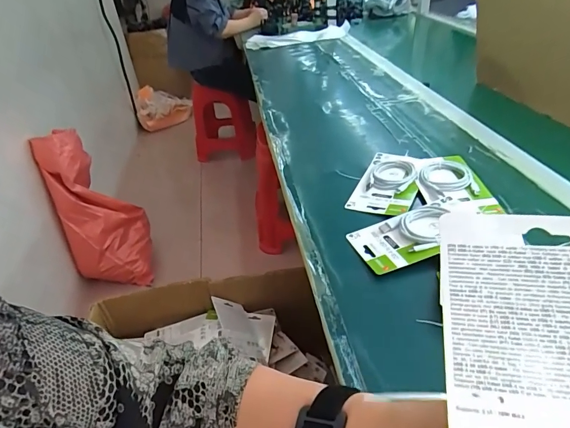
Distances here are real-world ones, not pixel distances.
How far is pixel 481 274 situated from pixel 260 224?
148.3 centimetres

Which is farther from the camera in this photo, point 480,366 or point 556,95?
point 556,95

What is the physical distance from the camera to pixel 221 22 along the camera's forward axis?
1.99 meters

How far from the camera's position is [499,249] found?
213mm

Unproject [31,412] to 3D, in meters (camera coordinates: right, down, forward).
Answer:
(-0.145, 0.113, 0.216)

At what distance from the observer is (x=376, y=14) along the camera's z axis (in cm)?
185.5

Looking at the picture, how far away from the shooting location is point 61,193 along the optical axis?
1398 mm

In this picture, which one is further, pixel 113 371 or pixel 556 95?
pixel 556 95

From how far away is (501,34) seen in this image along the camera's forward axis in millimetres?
1161

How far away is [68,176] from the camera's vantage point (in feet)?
4.55

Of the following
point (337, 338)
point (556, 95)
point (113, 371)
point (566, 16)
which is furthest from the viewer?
point (556, 95)

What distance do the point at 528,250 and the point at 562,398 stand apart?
7.2cm

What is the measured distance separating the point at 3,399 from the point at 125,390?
0.08 m

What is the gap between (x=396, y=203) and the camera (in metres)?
0.63

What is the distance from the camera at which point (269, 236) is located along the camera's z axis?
65.40 inches

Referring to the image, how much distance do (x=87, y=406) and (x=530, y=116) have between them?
1011 mm

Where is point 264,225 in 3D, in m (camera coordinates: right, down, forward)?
(-0.090, 0.050, 1.666)

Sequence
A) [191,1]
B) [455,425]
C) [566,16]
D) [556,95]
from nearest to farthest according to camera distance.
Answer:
[455,425], [566,16], [556,95], [191,1]

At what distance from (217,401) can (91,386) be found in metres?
0.09

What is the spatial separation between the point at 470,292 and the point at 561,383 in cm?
5.4

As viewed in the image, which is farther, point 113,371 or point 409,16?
point 409,16

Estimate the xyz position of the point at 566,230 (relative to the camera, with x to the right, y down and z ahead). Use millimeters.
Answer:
(151, 9, 213)

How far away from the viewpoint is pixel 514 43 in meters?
1.19
